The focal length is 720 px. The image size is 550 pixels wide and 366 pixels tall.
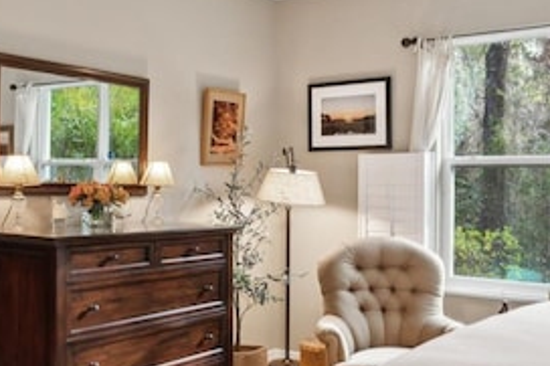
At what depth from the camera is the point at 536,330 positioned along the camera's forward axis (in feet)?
7.81

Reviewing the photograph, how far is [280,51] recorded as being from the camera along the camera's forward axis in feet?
17.6

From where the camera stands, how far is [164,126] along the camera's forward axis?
439 cm

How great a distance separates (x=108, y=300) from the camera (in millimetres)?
3179

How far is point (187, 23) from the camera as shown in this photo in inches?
179

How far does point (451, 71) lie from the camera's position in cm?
467

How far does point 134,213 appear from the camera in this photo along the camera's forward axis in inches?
164

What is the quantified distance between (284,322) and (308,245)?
0.61 meters

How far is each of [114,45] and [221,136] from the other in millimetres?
1047

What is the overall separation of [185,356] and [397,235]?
1758 millimetres

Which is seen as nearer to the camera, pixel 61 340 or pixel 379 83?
pixel 61 340

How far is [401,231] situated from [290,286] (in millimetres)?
994

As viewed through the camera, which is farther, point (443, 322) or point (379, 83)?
point (379, 83)

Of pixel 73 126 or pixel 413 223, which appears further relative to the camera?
pixel 413 223

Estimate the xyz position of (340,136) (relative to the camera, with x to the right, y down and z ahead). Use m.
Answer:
(0.45, -0.32, 5.05)

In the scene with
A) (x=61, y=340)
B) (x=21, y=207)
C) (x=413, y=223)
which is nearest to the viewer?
(x=61, y=340)

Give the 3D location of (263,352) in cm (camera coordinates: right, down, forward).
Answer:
(-7, 103, 432)

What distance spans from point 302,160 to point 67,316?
8.63ft

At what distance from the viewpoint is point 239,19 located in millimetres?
5013

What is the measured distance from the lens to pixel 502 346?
2.15 m

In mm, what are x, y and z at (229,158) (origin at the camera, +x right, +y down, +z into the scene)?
(-316, -164, 4864)

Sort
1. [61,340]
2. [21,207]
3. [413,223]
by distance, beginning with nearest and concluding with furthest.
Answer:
[61,340] → [21,207] → [413,223]

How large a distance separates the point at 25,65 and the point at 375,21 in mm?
2430
